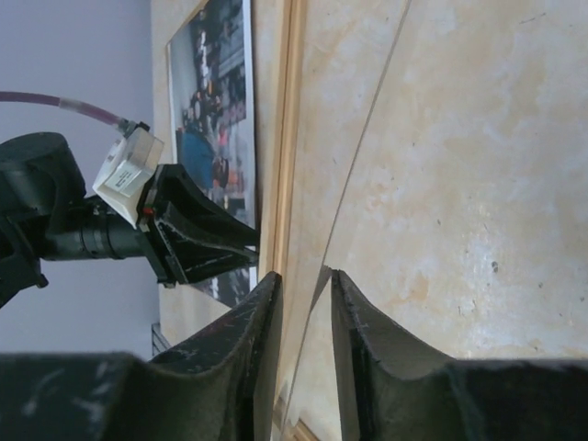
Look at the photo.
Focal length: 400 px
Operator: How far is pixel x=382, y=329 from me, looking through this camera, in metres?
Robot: 0.089
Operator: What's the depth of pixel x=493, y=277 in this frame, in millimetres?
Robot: 216
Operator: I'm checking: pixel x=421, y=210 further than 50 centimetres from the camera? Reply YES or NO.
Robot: NO
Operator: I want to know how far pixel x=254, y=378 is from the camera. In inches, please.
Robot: 2.8
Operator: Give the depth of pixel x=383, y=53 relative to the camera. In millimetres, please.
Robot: 277
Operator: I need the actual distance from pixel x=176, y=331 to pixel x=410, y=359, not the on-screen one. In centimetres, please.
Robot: 74.6
